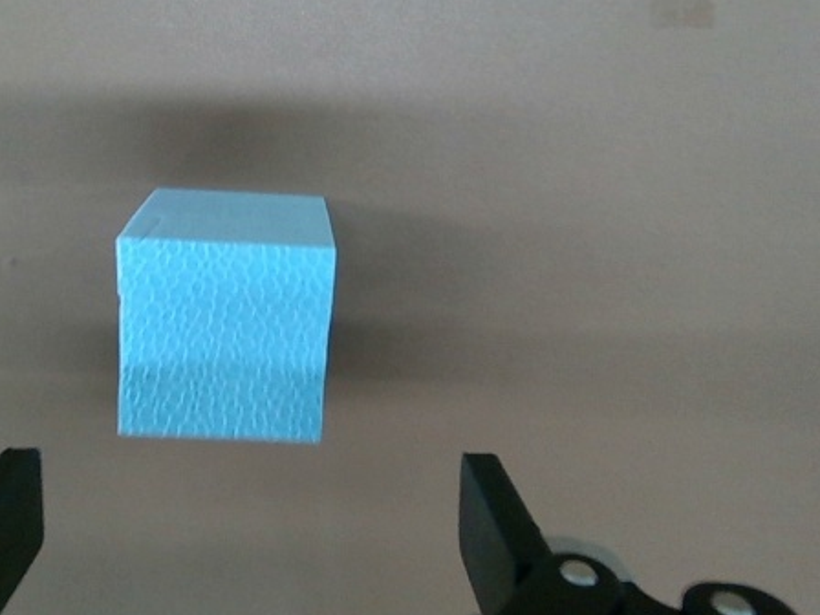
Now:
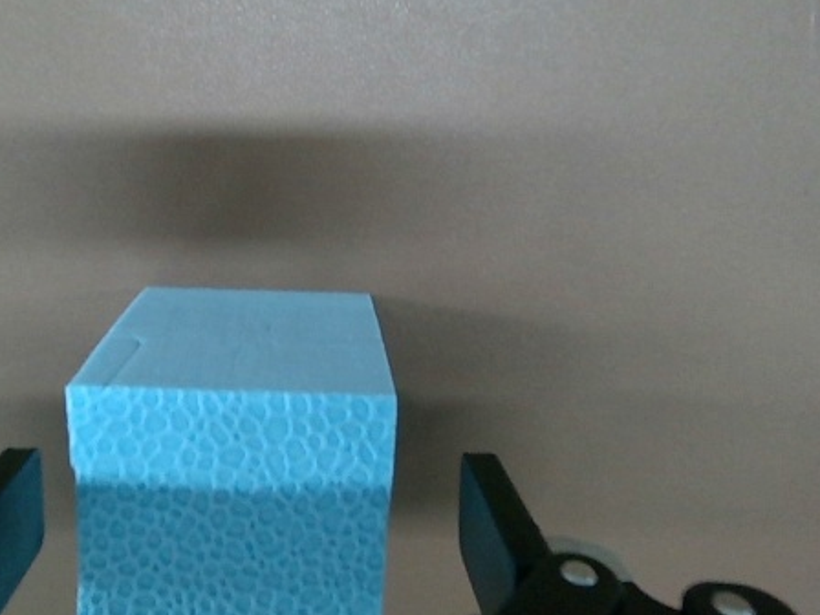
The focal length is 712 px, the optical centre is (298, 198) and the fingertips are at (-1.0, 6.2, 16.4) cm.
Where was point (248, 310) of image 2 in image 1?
[234, 202]
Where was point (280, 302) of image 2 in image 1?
[257, 199]
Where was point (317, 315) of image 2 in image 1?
[285, 209]
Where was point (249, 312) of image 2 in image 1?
[235, 203]
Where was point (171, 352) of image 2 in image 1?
[182, 223]
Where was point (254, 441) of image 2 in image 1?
[241, 277]
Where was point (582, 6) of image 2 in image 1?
out of view
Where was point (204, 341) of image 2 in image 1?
[205, 218]
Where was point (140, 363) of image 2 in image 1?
[162, 228]
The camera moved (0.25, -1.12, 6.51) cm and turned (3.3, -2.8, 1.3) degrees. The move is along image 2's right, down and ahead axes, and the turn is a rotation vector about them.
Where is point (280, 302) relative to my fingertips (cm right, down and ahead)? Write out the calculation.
Same point in image 1: (257, 199)
Lens distortion: small
With the camera's turn undone = (257, 199) rotated by (-3.3, 2.8, -1.3) degrees = (292, 241)
Parallax in y = 241 - 302 = -61 px
Pixels from centre = 241 - 198 = 43 px
Depth = (focal length * move down - pixels from centre * move ahead) / parallax = (712 * (-1.12) - 43 * 6.51) / (-61) = (-797.44 - 279.93) / (-61) = -1077.37 / (-61) = 17.7 cm
Right of the camera = (x - centre x) * depth / focal length = (280 - 298) * 17.7 / 712 = -0.4 cm
Down from the camera = (y - centre y) * depth / focal length = (302 - 198) * 17.7 / 712 = 2.6 cm
Offset = (right, down, depth) - fingertips = (-0.4, 2.6, 17.7) - (-1.0, 6.2, 16.4) = (0.6, -3.6, 1.3) cm
Is that point where the fingertips would close? no
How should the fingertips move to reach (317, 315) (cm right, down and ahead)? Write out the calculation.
Same point in image 1: (285, 209)
Lens distortion: small
With the camera's turn undone = (285, 209) rotated by (-3.3, 2.8, -1.3) degrees = (321, 250)
Parallax in y = 250 - 315 = -65 px
Pixels from centre = 250 - 198 = 52 px
Depth = (focal length * move down - pixels from centre * move ahead) / parallax = (712 * (-1.12) - 52 * 6.51) / (-65) = (-797.44 - 338.52) / (-65) = -1135.96 / (-65) = 17.5 cm
Right of the camera = (x - centre x) * depth / focal length = (317 - 298) * 17.5 / 712 = 0.5 cm
Down from the camera = (y - centre y) * depth / focal length = (315 - 198) * 17.5 / 712 = 2.9 cm
Offset = (right, down, depth) - fingertips = (0.5, 2.9, 17.5) - (-1.0, 6.2, 16.4) = (1.5, -3.3, 1.1) cm
Is that point where the fingertips would close? no
